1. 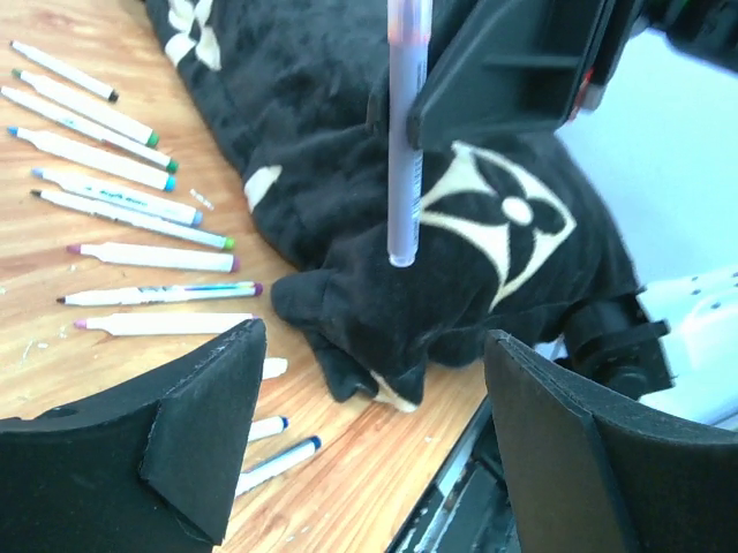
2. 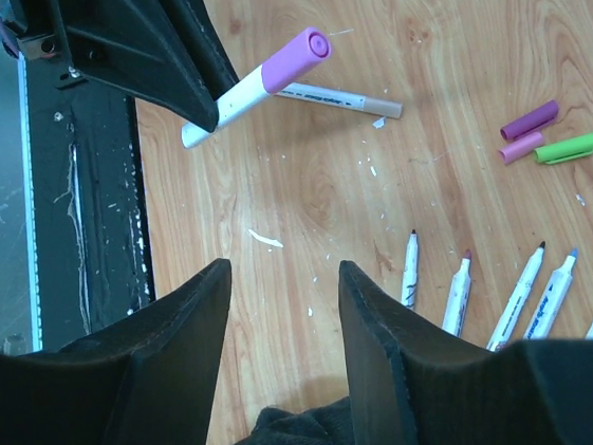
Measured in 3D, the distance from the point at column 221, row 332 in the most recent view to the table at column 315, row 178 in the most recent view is 228 millimetres.
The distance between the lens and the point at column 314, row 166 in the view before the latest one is 366 millimetres.
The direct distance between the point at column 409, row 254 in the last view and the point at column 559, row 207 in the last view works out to 114 millimetres.
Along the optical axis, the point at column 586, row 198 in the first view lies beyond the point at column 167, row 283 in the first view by 74 millimetres.
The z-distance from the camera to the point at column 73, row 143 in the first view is 331 millimetres.
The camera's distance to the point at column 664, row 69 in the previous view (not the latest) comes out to 539 millimetres.
